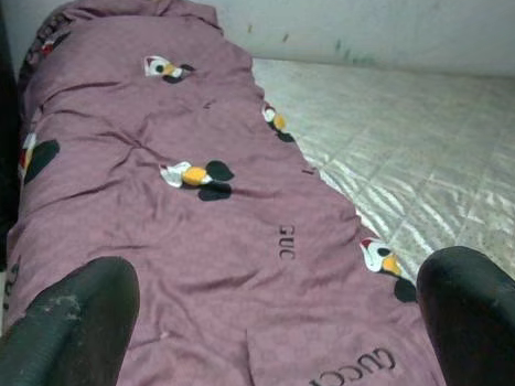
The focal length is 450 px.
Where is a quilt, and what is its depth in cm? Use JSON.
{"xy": [226, 244], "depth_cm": 61.5}
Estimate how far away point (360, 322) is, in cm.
51.3
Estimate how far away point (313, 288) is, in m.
0.570
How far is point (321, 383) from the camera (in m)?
0.420
